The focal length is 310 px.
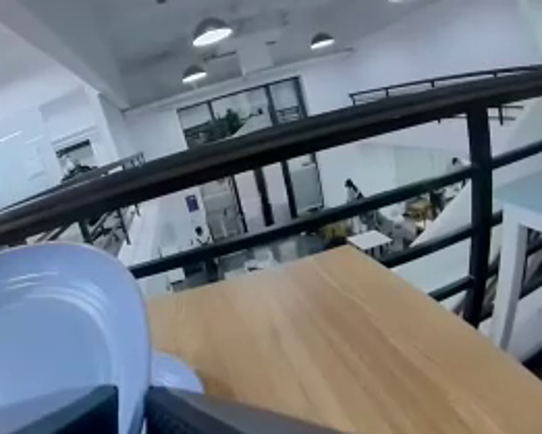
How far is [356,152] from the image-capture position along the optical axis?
7.248 m

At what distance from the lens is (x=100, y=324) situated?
13.0 centimetres

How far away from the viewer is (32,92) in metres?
3.651

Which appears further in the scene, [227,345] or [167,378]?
[227,345]

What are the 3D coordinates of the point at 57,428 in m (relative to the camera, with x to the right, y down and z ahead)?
(-0.048, 0.055, 0.055)

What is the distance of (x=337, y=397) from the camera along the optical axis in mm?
332

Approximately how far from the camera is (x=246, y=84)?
248.02 inches

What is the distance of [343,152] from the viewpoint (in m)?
7.214

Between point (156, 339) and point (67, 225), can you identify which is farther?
point (67, 225)

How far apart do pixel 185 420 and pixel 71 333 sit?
93 mm

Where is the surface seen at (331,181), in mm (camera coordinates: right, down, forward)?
(1309, -756, 7236)

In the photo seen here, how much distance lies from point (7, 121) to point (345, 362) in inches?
217.15

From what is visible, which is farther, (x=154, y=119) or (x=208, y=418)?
(x=154, y=119)

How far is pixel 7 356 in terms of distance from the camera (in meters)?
0.116

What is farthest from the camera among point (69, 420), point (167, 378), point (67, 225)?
point (67, 225)

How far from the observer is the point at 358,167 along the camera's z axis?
727.1cm

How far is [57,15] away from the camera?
1.929 m

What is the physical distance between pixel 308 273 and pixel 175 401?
53.0cm

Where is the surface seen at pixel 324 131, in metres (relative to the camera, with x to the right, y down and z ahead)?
(0.122, -0.183, 0.720)

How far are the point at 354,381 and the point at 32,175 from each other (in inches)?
205.61

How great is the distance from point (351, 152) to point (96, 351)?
24.602 ft

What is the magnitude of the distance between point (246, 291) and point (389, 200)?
47.7cm

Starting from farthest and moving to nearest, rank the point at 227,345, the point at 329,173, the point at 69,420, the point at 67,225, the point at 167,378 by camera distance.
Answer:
1. the point at 329,173
2. the point at 67,225
3. the point at 227,345
4. the point at 167,378
5. the point at 69,420
